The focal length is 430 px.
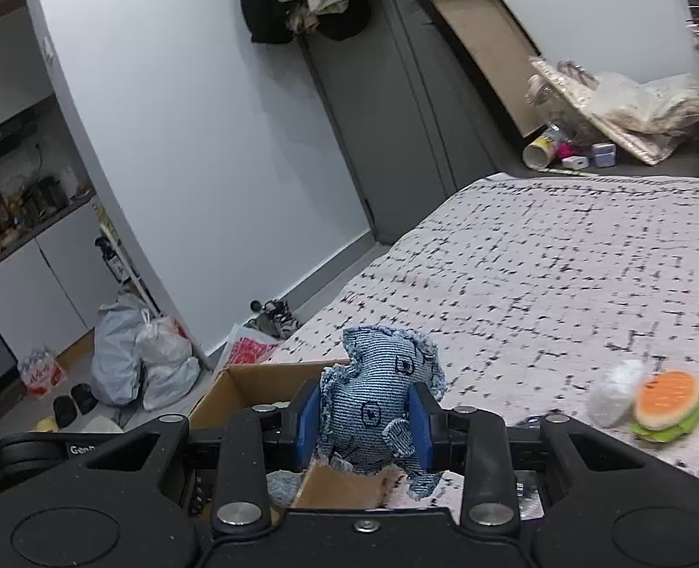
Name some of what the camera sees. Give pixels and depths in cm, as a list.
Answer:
- blue denim elephant toy (374, 401): 12.5 cm
- white soft ball (612, 393): 25.2 cm
- burger-shaped toy (667, 404): 21.8 cm
- bedspread (612, 281): 39.2 cm

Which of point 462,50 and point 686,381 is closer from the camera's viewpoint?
point 686,381

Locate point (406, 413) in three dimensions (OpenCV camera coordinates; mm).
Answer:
(17, 39, 125)

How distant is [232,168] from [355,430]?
56.75 inches

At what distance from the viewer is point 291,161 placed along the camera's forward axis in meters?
1.587

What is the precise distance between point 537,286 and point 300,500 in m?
0.357

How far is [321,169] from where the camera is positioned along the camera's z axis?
168.0cm

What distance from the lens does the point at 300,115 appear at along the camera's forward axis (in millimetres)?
1584

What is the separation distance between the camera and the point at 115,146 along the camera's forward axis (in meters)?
1.154

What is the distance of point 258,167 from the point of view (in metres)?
1.500

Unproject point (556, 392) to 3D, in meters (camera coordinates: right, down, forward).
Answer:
(0.168, 0.089, 0.316)

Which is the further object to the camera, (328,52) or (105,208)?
(328,52)

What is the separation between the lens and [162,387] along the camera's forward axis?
135.4 centimetres

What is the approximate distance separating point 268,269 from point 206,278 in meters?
0.252

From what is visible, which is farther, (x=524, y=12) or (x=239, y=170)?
(x=239, y=170)

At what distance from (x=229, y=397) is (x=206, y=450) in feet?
1.022

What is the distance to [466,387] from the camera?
0.369 meters

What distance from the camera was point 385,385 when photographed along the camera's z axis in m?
0.127
